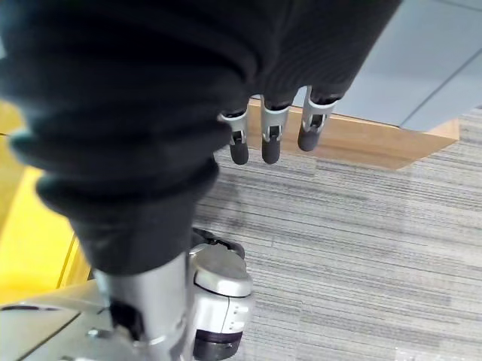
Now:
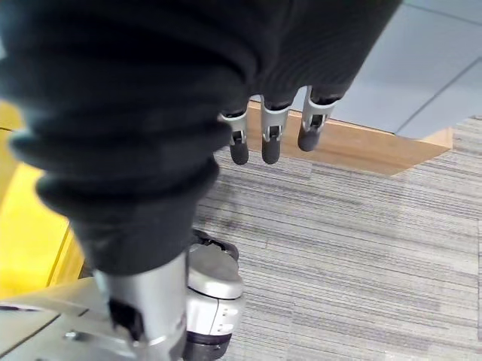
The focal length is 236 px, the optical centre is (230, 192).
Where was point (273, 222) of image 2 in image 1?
[277, 221]
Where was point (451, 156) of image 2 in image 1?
[458, 148]
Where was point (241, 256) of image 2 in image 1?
[247, 255]
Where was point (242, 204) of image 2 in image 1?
[246, 202]
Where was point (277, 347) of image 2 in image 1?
[286, 345]
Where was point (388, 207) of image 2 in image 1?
[395, 201]
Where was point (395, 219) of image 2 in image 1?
[401, 214]
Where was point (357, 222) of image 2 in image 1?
[363, 217]
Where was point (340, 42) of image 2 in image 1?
on the gripper
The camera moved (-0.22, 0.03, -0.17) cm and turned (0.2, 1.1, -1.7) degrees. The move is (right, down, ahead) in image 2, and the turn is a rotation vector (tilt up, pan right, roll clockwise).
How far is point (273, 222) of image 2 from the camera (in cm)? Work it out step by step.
Same point in image 1: (277, 221)
Lens distortion: small
Without the rotation = (277, 221) rotated by (-0.2, -1.1, 1.7) degrees = (271, 223)
Disparity in x = 271 - 273 = -2 px, too small to triangulate
Depth by eye ≈ 58.7 cm
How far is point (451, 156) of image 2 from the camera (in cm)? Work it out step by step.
Same point in image 1: (458, 148)
Lens distortion: small
Without the rotation = (458, 148) rotated by (-0.2, -1.1, 1.7) degrees = (450, 156)
Disparity in x = 450 - 451 = -1 px, too small to triangulate
Depth by eye ≈ 62.7 cm
